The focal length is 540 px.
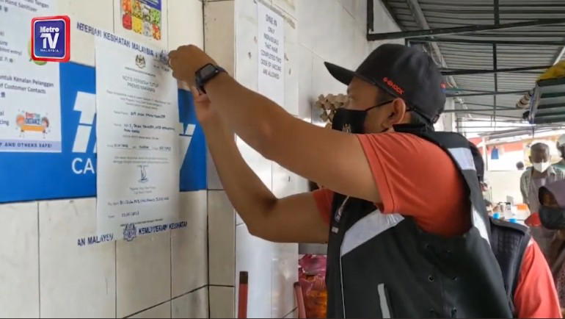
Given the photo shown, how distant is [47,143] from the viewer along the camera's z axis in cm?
93

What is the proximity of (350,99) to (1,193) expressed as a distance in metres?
0.80

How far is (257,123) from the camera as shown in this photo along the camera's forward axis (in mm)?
1010

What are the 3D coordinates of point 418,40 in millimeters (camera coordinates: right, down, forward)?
(1123, -984, 4445)

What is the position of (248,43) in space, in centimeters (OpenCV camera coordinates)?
(-9, -32, 147)

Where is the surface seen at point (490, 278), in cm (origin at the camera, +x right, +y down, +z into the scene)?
(40, 23, 103)

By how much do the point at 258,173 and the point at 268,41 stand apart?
397 millimetres

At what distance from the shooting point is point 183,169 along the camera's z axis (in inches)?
53.0

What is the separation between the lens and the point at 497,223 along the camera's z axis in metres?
1.18

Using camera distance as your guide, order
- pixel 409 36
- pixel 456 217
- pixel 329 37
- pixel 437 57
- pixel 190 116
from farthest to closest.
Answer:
pixel 437 57 > pixel 409 36 > pixel 329 37 > pixel 190 116 > pixel 456 217

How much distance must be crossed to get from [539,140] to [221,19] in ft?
9.78

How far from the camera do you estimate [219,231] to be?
1.43 metres

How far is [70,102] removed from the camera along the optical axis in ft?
3.23

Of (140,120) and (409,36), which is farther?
(409,36)

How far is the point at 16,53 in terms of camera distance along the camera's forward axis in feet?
2.87

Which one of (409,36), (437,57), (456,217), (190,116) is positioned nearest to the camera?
(456,217)

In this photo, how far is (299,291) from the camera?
1.80 meters

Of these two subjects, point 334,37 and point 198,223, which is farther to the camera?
point 334,37

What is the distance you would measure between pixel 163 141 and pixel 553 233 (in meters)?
1.82

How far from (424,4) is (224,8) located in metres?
2.70

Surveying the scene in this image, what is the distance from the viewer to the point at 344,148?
3.19 ft

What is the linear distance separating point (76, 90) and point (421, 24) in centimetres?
346

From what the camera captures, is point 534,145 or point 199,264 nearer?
point 199,264
